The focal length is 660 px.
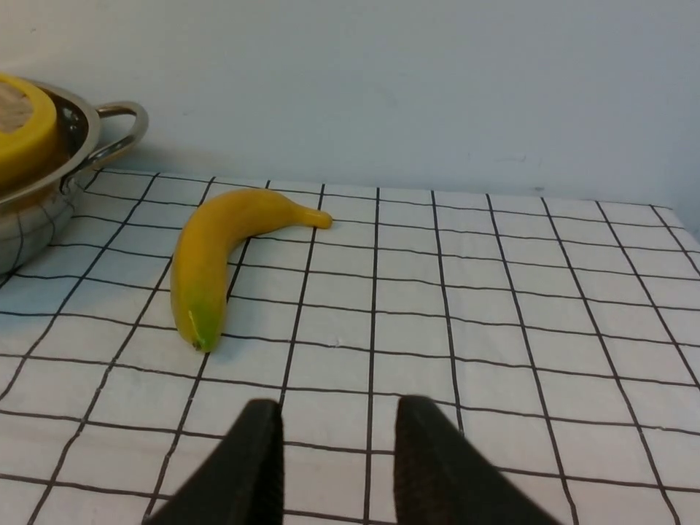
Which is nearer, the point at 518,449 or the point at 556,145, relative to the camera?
the point at 518,449

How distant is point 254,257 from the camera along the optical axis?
473mm

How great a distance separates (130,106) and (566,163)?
35.9 cm

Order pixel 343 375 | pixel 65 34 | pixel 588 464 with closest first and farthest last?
pixel 588 464 < pixel 343 375 < pixel 65 34

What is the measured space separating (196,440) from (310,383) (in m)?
0.07

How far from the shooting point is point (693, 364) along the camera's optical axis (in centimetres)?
40.1

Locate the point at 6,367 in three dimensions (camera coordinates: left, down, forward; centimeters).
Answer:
(19.1, 5.8, 36.1)

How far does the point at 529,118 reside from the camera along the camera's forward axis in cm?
55.2

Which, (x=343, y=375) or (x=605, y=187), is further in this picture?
(x=605, y=187)

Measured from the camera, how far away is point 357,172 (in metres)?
0.58

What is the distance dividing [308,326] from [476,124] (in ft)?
0.82

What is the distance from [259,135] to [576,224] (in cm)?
27.3

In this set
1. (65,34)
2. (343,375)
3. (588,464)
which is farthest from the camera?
(65,34)

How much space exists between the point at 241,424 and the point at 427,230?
1.422ft

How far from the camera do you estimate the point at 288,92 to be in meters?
0.55

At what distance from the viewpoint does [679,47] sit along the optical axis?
516 millimetres

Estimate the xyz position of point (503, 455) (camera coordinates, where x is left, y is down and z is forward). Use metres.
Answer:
(-0.076, 0.096, 0.331)

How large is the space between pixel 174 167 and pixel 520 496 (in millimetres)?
548

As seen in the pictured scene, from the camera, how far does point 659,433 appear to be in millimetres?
351

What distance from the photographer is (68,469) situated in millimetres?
305

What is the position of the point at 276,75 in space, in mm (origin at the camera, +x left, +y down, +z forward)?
(60, -152, 539)

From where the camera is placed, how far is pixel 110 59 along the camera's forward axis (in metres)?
0.54

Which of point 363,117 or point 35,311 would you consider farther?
point 363,117
